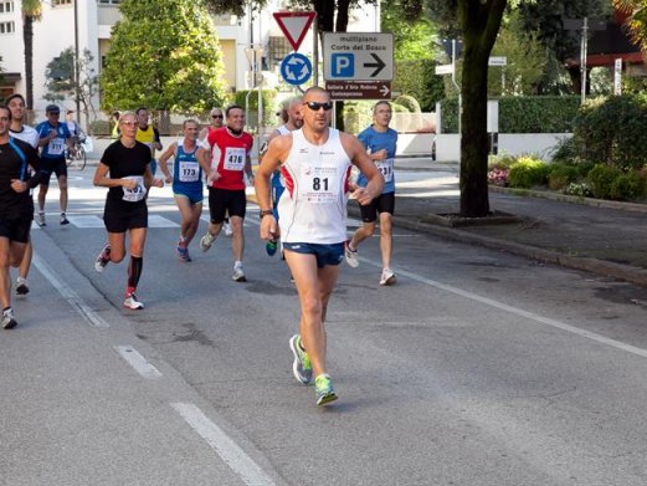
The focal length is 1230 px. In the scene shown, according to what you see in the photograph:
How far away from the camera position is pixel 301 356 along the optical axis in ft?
26.4

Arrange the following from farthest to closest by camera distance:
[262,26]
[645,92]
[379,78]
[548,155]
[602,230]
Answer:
[262,26] > [548,155] > [645,92] > [379,78] > [602,230]

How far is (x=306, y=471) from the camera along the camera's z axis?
6069mm

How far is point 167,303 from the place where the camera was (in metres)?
11.8

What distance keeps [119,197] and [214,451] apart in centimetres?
567

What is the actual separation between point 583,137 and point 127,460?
829 inches

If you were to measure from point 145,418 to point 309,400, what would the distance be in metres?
1.07

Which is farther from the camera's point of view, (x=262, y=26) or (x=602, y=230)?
(x=262, y=26)

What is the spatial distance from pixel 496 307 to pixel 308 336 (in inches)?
172

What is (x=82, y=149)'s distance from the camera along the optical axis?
137 ft

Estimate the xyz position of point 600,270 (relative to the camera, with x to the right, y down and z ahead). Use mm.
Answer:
(3201, 316, 14278)

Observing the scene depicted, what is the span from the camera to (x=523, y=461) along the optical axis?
20.5ft

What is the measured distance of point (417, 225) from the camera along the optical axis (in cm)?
1969

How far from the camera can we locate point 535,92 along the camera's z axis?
167 ft

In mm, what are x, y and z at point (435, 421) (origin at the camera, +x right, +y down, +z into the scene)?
(643, 1029, 7102)

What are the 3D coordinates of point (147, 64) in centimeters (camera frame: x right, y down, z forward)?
(-718, -728, 5002)

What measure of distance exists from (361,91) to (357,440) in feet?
52.8

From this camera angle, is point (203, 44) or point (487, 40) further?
point (203, 44)

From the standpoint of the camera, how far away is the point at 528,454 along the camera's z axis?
6.40 metres

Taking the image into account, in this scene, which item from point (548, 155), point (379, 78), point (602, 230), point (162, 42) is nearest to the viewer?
point (602, 230)

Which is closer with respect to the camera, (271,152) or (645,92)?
(271,152)

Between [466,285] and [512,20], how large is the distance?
3782 cm

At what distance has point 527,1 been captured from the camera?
162ft
